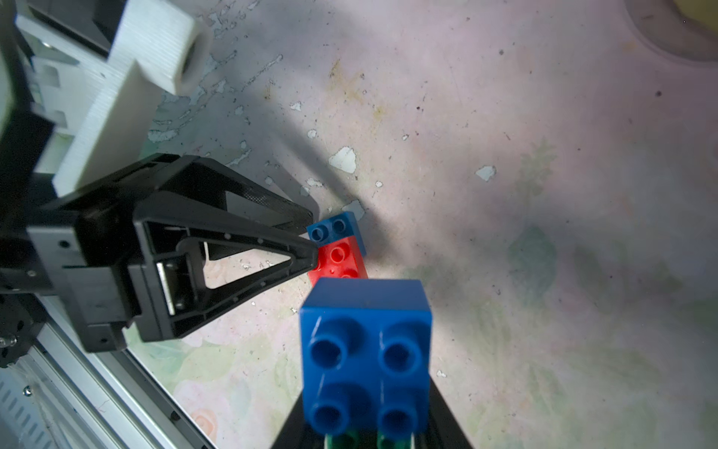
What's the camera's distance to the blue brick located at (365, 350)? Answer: 6.8 centimetres
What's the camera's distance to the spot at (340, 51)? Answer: 19.0 centimetres
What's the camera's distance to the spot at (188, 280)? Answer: 12.8 centimetres
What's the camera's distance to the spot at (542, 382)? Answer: 17.4 centimetres
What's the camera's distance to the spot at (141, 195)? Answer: 11.6 centimetres
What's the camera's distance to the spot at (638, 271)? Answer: 16.2 centimetres
